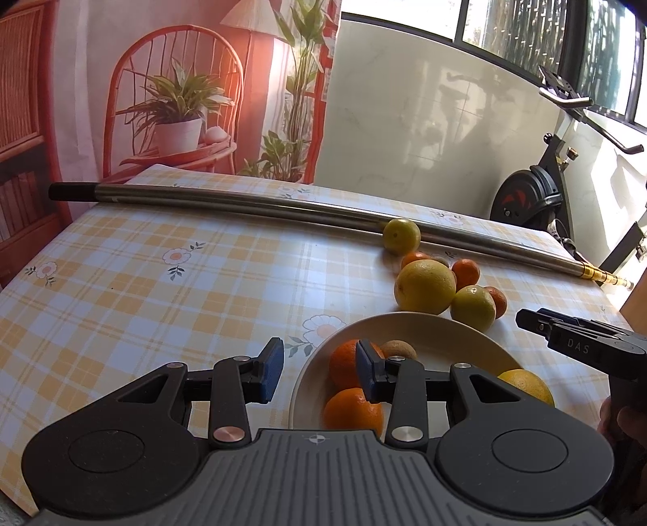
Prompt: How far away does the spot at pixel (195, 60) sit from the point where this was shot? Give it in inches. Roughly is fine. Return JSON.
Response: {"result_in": 22}

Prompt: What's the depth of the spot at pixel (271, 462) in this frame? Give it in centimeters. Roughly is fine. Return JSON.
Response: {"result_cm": 5}

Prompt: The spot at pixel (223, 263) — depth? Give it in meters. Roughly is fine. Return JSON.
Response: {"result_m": 0.30}

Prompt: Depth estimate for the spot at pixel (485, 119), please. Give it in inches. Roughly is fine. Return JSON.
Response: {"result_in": 48}

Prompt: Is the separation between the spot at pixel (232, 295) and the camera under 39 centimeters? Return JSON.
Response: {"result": true}

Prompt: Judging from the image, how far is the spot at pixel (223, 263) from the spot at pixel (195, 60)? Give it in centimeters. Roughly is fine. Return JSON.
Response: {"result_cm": 59}

